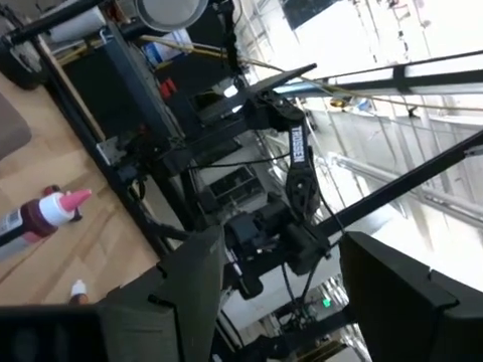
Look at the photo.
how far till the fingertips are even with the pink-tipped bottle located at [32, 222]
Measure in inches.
about 6.0 in
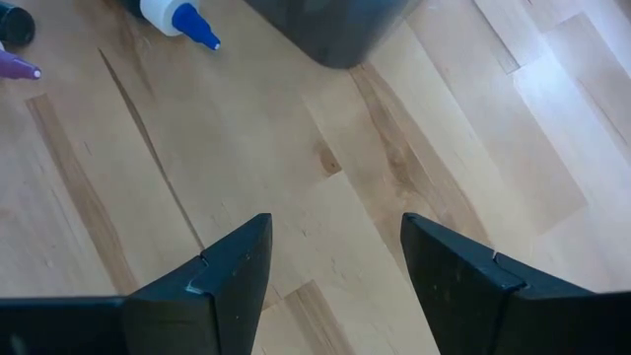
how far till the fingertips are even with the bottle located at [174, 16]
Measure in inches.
about 3.3 in
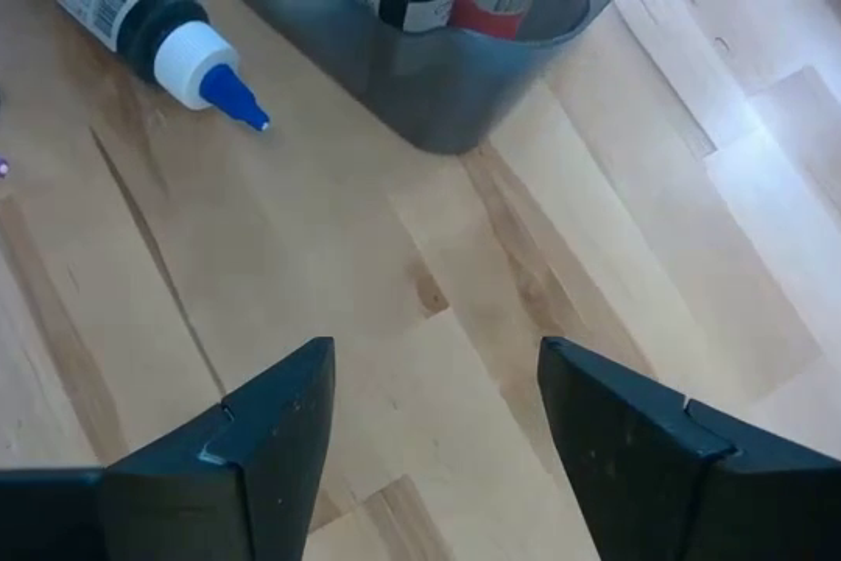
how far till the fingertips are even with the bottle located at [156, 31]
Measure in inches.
about 3.5 in
